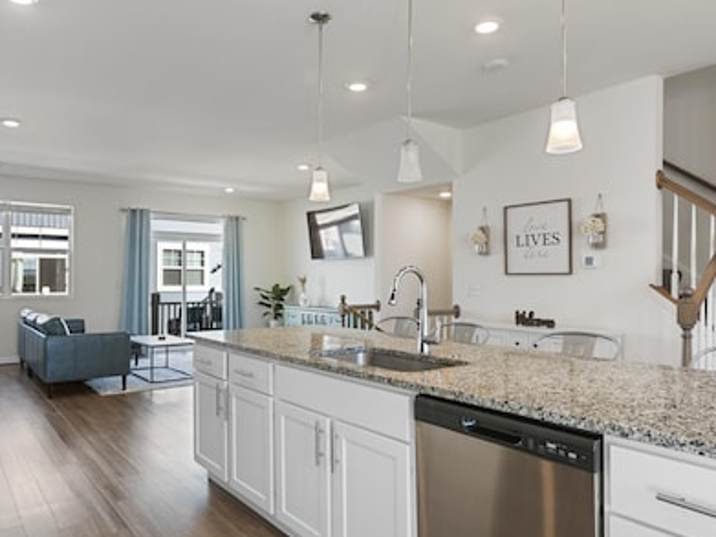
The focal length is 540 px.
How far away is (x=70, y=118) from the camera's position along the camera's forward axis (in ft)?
15.4

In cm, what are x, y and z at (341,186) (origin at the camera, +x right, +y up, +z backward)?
(-29, 130, -853)

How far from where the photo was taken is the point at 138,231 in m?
8.26

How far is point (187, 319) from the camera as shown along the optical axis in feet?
29.7

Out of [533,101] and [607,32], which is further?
[533,101]

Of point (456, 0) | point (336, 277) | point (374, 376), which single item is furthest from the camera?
point (336, 277)

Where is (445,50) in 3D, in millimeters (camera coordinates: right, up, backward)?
(555, 1416, -3604)

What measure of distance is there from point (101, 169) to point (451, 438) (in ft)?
21.9

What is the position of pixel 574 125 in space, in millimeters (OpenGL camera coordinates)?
(856, 572, -2274)

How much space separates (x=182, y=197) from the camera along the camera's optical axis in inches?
351

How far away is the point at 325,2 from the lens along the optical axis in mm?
2890

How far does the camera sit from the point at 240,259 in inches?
371

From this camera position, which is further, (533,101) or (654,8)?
(533,101)

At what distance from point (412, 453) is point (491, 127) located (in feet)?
13.6

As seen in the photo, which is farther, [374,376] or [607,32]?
[607,32]

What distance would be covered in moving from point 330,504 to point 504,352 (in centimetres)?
107

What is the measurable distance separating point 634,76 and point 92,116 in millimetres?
4465

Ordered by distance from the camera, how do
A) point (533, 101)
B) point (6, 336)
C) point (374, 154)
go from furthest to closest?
point (6, 336) > point (374, 154) > point (533, 101)

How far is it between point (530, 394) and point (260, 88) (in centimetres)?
331

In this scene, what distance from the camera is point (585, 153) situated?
15.3 ft

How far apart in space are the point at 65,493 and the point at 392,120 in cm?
404

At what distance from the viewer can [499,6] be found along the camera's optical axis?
3065 mm

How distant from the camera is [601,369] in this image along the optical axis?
214 centimetres
